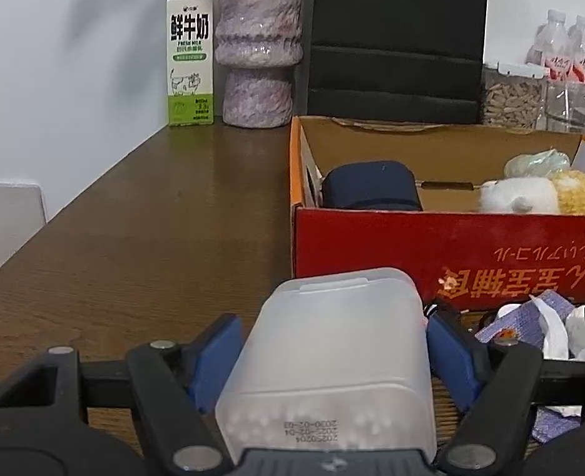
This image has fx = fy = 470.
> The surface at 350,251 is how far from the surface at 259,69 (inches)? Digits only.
18.8
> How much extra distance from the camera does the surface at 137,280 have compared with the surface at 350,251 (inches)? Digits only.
2.4
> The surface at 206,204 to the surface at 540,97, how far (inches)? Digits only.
21.2
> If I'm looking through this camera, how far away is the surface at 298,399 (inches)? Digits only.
4.2
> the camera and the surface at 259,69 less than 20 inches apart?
No
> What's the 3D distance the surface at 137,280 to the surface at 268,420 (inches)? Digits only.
9.4
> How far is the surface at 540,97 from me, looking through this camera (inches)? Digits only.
24.9
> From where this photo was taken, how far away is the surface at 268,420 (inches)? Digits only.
4.2
